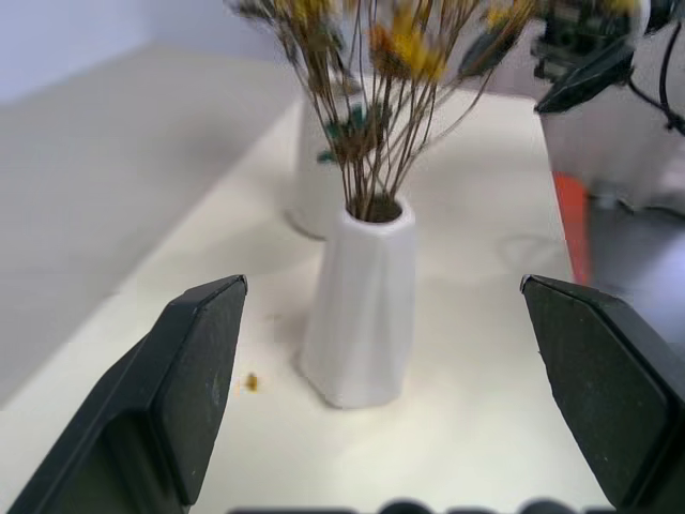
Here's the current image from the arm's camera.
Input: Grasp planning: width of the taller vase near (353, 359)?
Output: 6.0 centimetres.
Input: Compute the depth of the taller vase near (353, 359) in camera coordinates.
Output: 24.9 centimetres.
